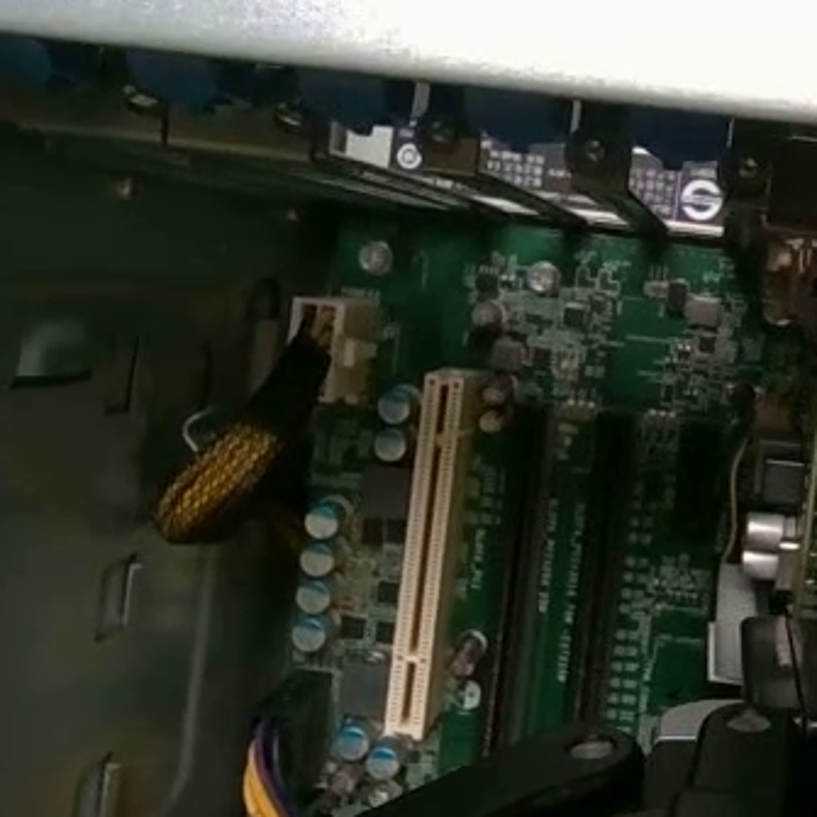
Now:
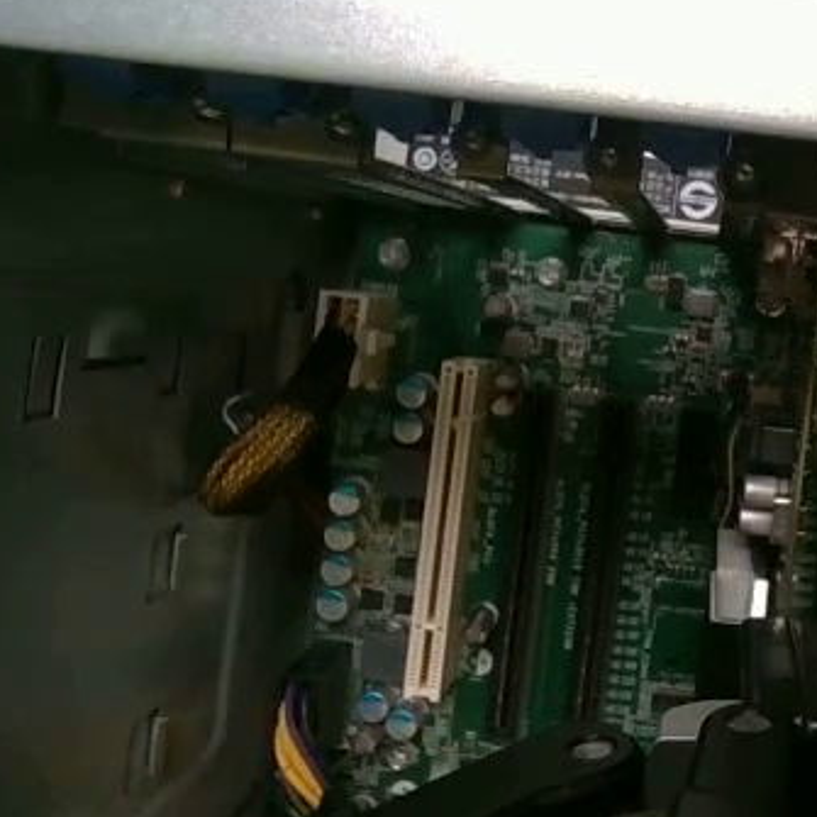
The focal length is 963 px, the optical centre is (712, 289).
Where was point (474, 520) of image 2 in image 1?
[461, 543]
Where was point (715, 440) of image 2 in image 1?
[720, 457]
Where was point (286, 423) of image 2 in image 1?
[247, 444]
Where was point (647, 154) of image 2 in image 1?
[638, 149]
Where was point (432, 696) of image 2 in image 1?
[416, 732]
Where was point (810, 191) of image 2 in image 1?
out of view
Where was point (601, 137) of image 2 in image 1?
[584, 128]
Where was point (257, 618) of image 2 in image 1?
[227, 649]
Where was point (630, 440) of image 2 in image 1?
[628, 457]
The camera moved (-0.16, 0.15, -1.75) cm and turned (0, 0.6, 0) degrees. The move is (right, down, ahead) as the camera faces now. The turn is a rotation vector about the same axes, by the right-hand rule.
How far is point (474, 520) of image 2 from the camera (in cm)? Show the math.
In image 1: (461, 543)
Lens distortion: small
Without the rotation = (461, 543) rotated by (0, -0.6, 0) degrees = (450, 544)
Disparity in x = 450 - 474 = -24 px
Pixels from centre = 450 - 712 = -262 px
Depth = (focal length × move right - pixels from centre × move ahead) / disparity = (963 × (-0.16) - (-262) × (-1.75)) / (-24) = (-154.08 - 458.5) / (-24) = -612.58 / (-24) = 25.5 cm
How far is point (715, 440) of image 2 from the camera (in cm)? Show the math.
In image 1: (720, 457)
Lens distortion: small
Without the rotation = (720, 457) rotated by (0, -0.6, 0) degrees = (710, 457)
Disparity in y = 457 - 440 = 17 px
Pixels from centre = 457 - 289 = 168 px
Depth = (focal length × move down - pixels from centre × move ahead) / disparity = (963 × 0.15 - 168 × (-1.75)) / 17 = (144.45 - (-294)) / 17 = 438.45 / 17 = 25.8 cm
